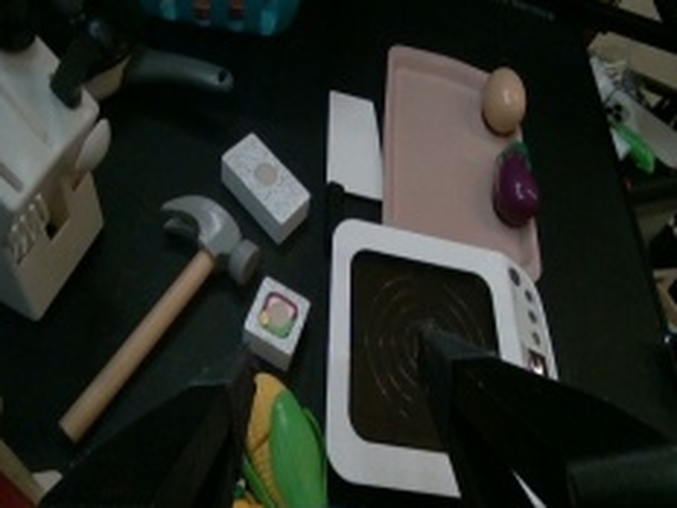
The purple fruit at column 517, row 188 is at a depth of 40.9 cm.
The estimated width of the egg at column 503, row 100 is 4.2 cm.
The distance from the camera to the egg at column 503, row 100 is 45.8 cm.
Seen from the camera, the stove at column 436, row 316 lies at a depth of 33.4 cm.
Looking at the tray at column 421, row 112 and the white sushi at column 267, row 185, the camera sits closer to the white sushi.
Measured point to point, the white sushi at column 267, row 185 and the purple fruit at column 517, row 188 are 22.3 cm apart.
